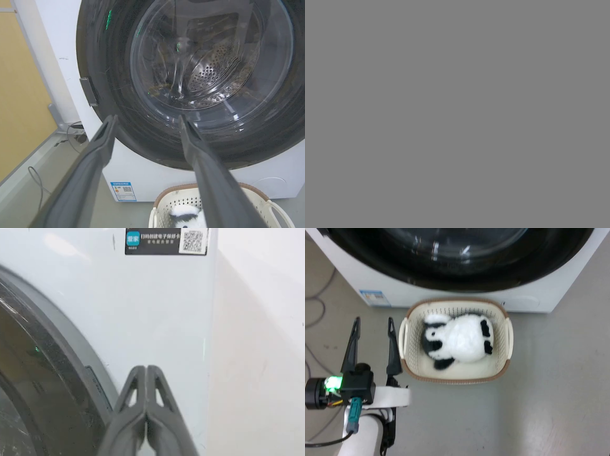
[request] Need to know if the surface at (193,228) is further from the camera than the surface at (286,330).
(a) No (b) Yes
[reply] a
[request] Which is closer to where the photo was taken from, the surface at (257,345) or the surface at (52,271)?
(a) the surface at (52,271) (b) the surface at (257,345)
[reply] a
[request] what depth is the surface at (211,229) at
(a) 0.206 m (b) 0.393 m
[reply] a
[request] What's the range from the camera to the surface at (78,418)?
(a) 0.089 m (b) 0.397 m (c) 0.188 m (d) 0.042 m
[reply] c
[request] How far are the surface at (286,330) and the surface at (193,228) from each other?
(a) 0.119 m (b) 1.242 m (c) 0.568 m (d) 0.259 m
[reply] c
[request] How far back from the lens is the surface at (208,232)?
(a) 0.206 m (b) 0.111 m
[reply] a
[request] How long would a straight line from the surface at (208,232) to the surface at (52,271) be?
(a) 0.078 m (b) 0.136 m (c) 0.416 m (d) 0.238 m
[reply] b
